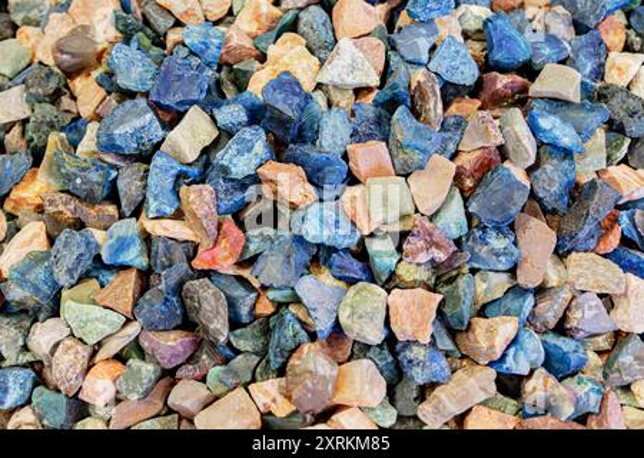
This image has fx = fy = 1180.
The span of the brown stone at x=458, y=395 along its longest direction is 0.03 m.
The orange stone at x=231, y=412 sits 0.36 m from the camera.
From the lens, the brown stone at x=458, y=395 is about 0.36 m away.
